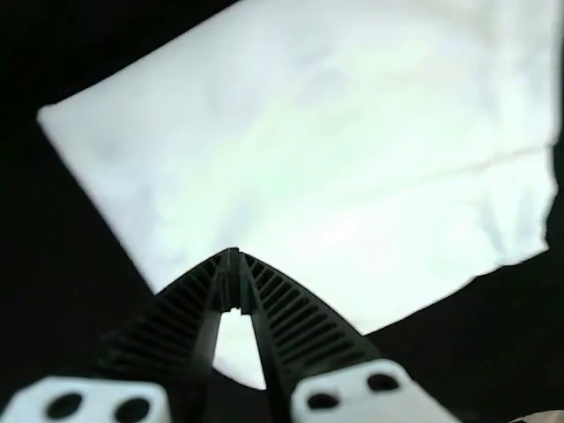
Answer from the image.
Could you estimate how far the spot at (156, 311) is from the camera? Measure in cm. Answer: Approx. 9.8 cm.
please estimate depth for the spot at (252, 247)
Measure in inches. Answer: Approx. 8.2 in.
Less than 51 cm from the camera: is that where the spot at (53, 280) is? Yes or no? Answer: Yes.
